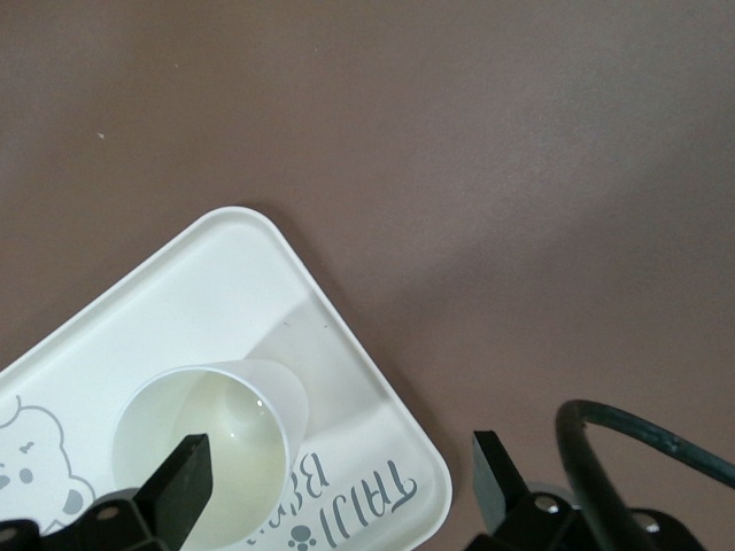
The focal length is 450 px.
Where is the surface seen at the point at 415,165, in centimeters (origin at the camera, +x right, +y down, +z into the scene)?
(2.6, -6.5, 26.0)

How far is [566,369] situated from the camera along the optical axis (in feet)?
0.820

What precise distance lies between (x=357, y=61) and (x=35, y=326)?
0.259 metres

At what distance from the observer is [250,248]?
26.3 centimetres

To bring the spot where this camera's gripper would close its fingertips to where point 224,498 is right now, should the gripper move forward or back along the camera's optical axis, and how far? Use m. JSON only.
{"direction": "forward", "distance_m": 0.047}

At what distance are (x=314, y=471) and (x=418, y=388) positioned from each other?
0.078 meters

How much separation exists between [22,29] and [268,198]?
19.5cm

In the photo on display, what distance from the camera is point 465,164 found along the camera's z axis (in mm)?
257

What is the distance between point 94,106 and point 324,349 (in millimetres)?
210

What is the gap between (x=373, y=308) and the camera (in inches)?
10.24

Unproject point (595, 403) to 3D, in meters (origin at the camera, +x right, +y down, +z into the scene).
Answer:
(0.122, 0.068, 0.239)

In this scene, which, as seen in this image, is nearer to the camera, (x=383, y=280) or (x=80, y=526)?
(x=80, y=526)

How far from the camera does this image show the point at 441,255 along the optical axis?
0.257 m

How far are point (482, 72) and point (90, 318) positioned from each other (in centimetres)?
27.6

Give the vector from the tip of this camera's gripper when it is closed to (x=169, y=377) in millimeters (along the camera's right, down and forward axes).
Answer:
(-80, -15, 36)

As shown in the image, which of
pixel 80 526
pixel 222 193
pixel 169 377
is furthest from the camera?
pixel 222 193

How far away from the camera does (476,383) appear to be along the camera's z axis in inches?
10.00

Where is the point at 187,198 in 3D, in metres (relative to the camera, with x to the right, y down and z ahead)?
(-0.112, -0.049, 0.271)

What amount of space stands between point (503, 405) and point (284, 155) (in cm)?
19.5

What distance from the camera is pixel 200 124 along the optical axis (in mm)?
271

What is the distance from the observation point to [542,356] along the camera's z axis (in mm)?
251

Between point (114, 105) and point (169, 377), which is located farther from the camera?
point (114, 105)

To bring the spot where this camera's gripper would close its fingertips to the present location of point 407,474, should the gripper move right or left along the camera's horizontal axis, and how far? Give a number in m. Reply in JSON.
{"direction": "right", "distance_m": 0.032}

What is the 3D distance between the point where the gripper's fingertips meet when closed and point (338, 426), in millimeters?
98

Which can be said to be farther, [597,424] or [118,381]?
[118,381]

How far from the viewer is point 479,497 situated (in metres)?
0.138

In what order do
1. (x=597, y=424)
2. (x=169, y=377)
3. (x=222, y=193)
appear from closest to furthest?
(x=169, y=377) → (x=597, y=424) → (x=222, y=193)
